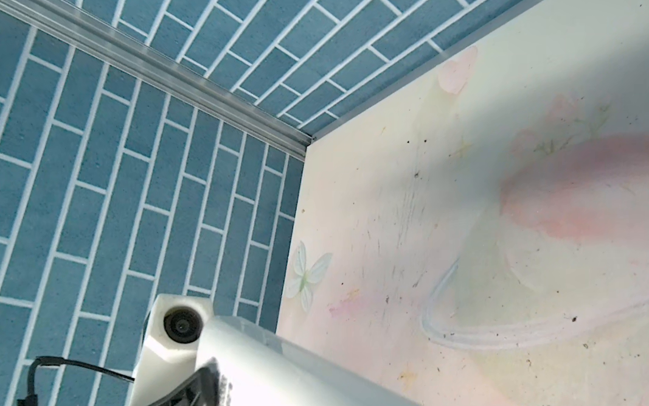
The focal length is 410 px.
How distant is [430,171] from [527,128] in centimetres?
11.0

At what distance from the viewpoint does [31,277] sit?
524 millimetres

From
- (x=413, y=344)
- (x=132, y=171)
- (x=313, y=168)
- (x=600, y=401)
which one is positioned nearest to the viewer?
(x=600, y=401)

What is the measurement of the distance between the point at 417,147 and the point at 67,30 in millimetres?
471

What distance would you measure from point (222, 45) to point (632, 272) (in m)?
0.547

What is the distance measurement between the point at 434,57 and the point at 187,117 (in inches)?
14.91

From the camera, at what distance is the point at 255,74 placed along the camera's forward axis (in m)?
0.655

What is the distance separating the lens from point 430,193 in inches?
17.25

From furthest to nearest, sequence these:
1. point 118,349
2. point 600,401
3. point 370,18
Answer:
point 118,349 → point 370,18 → point 600,401

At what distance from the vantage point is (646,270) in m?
0.246

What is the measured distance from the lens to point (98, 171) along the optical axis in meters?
0.595

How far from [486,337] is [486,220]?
3.95 inches

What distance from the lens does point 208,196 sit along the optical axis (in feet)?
2.206

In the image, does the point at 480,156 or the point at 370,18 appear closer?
the point at 480,156

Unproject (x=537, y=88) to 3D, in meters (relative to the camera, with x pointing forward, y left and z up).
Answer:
(0.371, -0.190, 0.092)

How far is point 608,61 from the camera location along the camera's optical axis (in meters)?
0.325

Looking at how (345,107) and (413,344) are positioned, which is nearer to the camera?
(413,344)

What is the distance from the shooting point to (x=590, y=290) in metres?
0.270

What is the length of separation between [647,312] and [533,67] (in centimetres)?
22.8

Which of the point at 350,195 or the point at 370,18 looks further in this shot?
the point at 350,195

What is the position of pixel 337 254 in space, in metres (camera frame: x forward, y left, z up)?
(0.547, -0.020, -0.067)

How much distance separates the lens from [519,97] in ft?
1.260

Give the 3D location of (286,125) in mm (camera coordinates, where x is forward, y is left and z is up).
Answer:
(756, 61, 118)
